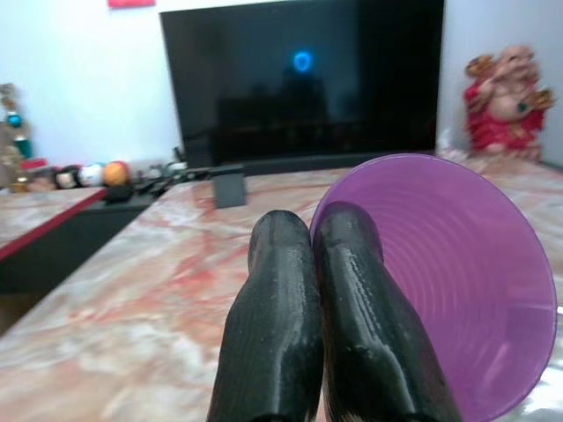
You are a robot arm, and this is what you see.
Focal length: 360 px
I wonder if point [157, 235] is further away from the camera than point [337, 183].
yep
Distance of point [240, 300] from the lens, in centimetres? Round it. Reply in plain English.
Maybe 7cm.
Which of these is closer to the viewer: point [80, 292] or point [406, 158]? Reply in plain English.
Should be point [406, 158].
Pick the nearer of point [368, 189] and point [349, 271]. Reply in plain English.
point [349, 271]
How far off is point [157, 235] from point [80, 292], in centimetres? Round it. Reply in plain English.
I'd say 16cm.
